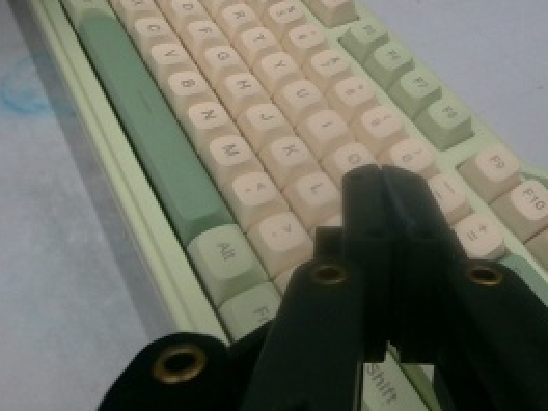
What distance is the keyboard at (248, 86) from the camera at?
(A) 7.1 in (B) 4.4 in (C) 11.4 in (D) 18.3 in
(A)
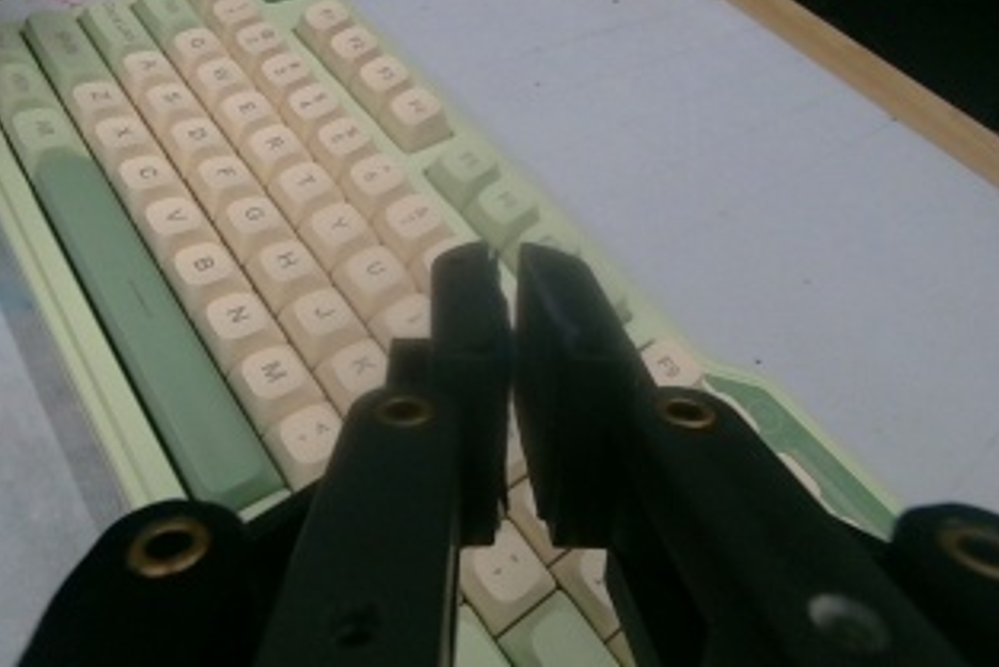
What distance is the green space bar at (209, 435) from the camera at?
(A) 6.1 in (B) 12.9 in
(A)
